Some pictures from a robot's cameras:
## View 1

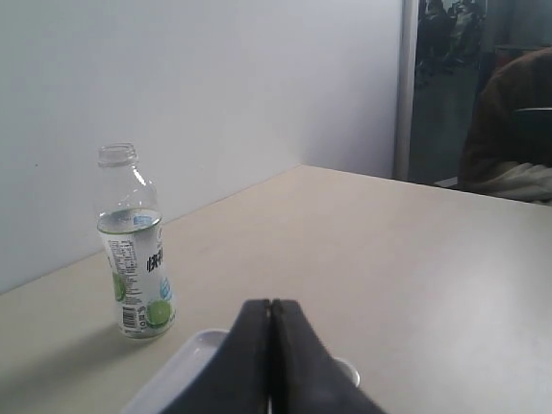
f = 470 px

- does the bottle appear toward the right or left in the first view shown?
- Left.
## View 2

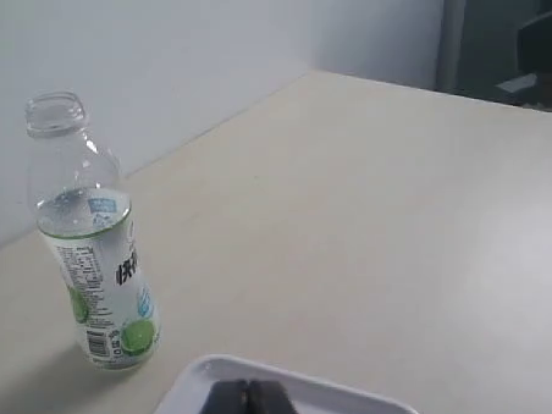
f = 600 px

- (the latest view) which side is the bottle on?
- Left.
